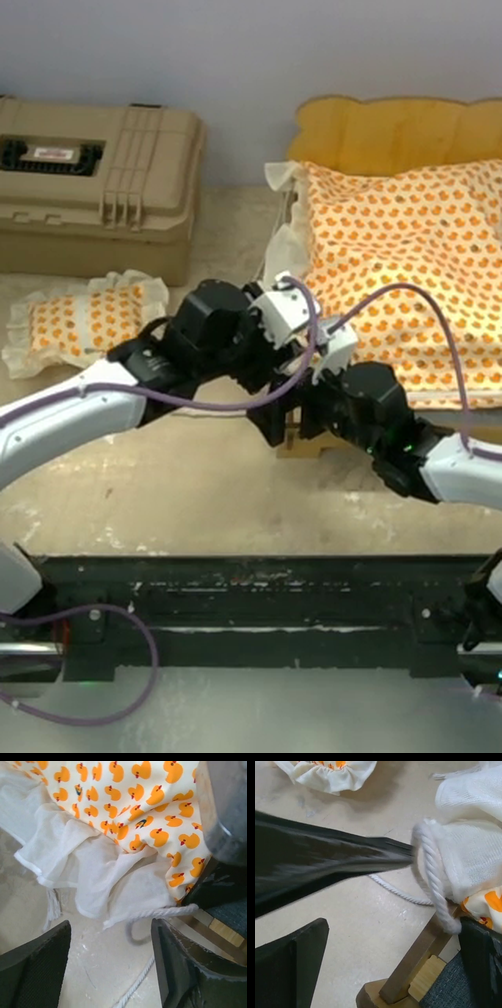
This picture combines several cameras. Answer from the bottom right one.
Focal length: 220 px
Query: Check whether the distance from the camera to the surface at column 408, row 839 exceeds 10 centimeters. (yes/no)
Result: Yes.
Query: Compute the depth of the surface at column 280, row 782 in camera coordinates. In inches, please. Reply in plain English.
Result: Along the camera's viewing axis, the surface at column 280, row 782 is 16.7 inches out.
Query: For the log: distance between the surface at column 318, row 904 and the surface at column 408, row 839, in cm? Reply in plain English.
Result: Measured point to point, the surface at column 318, row 904 and the surface at column 408, row 839 are 14.4 centimeters apart.
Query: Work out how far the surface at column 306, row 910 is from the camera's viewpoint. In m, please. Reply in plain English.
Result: The camera sees the surface at column 306, row 910 at a depth of 0.305 meters.
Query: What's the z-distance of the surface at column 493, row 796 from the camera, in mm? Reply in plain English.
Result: The distance from the camera to the surface at column 493, row 796 is 126 millimeters.
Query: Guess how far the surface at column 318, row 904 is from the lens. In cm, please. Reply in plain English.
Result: The camera sees the surface at column 318, row 904 at a depth of 30.0 centimeters.
